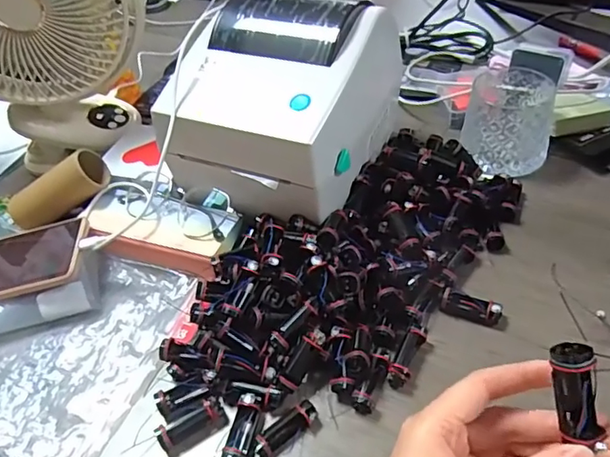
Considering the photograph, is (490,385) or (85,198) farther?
(85,198)

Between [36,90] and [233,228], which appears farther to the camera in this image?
[36,90]

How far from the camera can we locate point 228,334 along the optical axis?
40.7 cm

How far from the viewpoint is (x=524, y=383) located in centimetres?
25.7

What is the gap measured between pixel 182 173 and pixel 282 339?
209 millimetres

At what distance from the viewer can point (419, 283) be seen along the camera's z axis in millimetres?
449

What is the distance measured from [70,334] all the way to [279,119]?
260 millimetres

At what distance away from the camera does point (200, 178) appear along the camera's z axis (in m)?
0.514

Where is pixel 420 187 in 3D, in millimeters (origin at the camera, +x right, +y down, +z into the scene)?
(109, -38, 500)

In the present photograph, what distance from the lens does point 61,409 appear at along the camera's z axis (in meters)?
0.415

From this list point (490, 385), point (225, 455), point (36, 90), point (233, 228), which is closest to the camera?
point (490, 385)

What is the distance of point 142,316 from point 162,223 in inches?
3.51

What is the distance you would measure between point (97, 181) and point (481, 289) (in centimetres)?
38.7

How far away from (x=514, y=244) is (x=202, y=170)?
0.981 ft

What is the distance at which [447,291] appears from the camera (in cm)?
43.6

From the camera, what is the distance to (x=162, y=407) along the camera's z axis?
0.393 meters

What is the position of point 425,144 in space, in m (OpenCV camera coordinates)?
(0.127, -0.089, 0.558)

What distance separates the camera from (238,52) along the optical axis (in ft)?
1.614

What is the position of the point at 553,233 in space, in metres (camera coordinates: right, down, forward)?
(0.228, 0.005, 0.486)

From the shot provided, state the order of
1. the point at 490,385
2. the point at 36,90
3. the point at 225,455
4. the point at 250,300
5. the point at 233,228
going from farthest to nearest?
the point at 36,90 > the point at 233,228 > the point at 250,300 > the point at 225,455 > the point at 490,385

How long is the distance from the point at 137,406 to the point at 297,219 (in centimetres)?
20.0

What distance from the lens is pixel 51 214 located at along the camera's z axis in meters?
0.534

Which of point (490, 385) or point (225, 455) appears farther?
point (225, 455)
